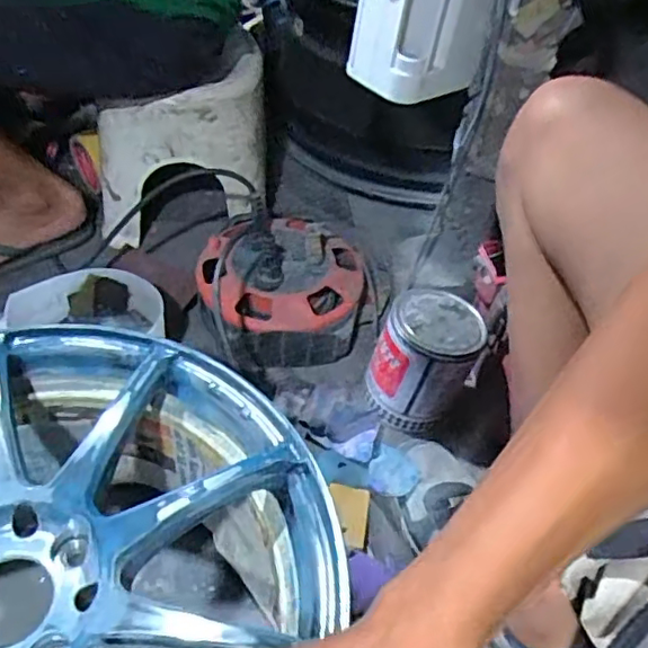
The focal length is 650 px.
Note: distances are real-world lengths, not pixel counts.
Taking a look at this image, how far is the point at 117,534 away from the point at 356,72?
1.683 feet

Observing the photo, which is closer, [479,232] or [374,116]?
[479,232]

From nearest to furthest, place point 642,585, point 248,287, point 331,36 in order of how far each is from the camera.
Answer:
point 642,585 < point 248,287 < point 331,36

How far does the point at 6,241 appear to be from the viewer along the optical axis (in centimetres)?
82.0

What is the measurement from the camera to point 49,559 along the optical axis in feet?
1.445

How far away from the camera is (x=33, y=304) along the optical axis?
72.2 centimetres

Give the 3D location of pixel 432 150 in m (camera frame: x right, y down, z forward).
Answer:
(0.162, -0.261, 0.993)

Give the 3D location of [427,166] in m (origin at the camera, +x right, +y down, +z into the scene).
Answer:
(0.156, -0.240, 1.002)

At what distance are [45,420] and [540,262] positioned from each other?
433mm

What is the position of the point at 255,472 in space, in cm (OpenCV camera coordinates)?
(-4.9, 10.4, 45.9)

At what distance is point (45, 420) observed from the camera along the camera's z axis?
22.22 inches

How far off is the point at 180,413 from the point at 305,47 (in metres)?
0.629

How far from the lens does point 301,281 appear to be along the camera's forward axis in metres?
0.772

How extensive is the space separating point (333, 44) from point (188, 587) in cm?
70.8

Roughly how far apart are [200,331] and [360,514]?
0.937 ft

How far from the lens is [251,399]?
504mm

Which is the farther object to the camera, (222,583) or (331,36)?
(331,36)

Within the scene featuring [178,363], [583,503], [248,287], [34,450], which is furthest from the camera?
[248,287]

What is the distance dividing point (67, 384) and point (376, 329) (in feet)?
1.371

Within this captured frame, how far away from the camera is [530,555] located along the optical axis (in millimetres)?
296

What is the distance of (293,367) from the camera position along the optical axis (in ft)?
2.608

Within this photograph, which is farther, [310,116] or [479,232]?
[310,116]

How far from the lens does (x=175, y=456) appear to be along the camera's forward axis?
1.914 ft
